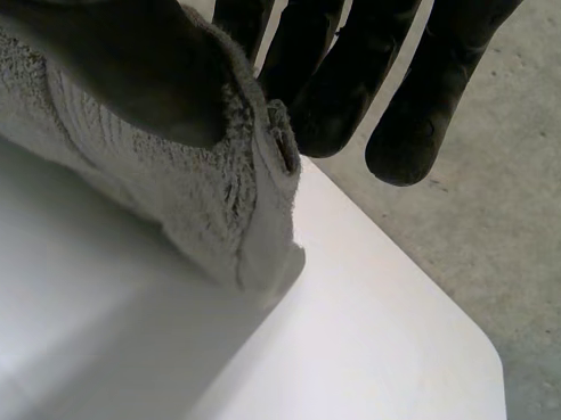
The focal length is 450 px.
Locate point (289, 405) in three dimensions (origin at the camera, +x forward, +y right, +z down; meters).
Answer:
(0.329, 0.006, 0.140)

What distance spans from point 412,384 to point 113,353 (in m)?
0.305

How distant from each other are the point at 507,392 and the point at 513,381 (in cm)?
2.1

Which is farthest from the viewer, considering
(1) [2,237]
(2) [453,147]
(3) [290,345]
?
(2) [453,147]

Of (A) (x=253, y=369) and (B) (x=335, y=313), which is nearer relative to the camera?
(A) (x=253, y=369)

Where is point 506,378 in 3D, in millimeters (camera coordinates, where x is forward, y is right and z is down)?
(691, 336, 251)

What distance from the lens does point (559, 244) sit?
0.612 meters

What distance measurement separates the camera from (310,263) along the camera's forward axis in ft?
1.586

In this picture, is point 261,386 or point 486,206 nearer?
point 261,386

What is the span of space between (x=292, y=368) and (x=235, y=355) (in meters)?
0.054

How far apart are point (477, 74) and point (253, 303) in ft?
1.426

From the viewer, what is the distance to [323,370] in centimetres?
37.8

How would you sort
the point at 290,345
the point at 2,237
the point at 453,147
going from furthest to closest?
1. the point at 453,147
2. the point at 290,345
3. the point at 2,237

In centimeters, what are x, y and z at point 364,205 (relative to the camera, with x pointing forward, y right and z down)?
(69.9, 12.8, -0.7)

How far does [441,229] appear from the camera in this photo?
66.6 cm

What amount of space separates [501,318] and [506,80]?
337mm

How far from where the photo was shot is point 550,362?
0.660 meters

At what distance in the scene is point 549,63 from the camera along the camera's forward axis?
55.7 centimetres

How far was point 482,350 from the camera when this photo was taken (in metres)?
0.633

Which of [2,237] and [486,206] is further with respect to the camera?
[486,206]

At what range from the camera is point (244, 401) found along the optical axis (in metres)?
0.307

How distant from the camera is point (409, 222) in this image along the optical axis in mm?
681

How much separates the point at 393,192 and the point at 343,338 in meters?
0.310
